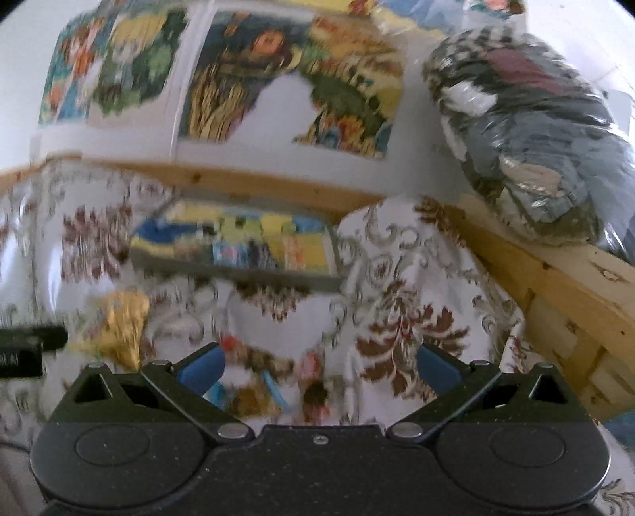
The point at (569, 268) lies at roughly 367 mm from the camera.
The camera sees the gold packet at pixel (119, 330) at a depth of 323 mm.
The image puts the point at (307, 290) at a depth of 470 mm.
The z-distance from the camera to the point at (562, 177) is 330 mm.
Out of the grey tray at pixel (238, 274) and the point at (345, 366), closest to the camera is the point at (345, 366).
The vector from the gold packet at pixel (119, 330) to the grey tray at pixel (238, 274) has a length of 200 mm.
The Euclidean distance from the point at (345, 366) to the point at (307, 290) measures 160 mm.
